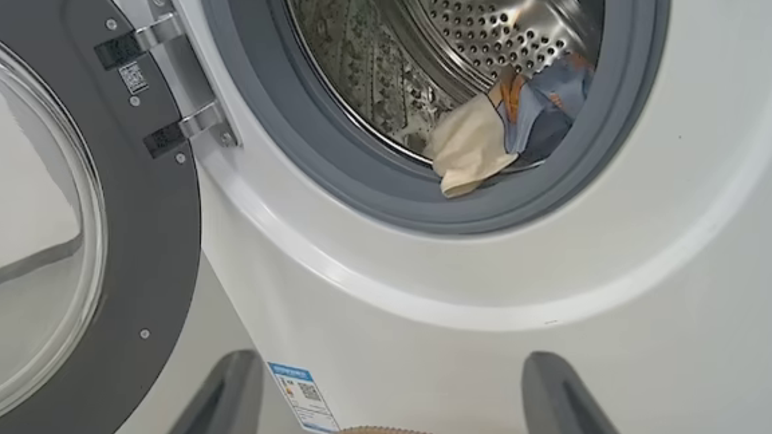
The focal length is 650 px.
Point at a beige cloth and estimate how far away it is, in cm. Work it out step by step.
Position in the image: (463, 153)
Opposite edges: (433, 168), (502, 125)
Size in pixels = sqrt((502 - 433)**2 + (168 - 125)**2) = 81 px
Real size ~ 6.4 cm
Distance from the camera = focal length * real size / size in pixels = 650 * 6.4 / 81 = 51.4 cm
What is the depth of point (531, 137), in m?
0.495
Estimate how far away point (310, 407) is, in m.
0.711
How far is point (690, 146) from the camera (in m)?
0.346
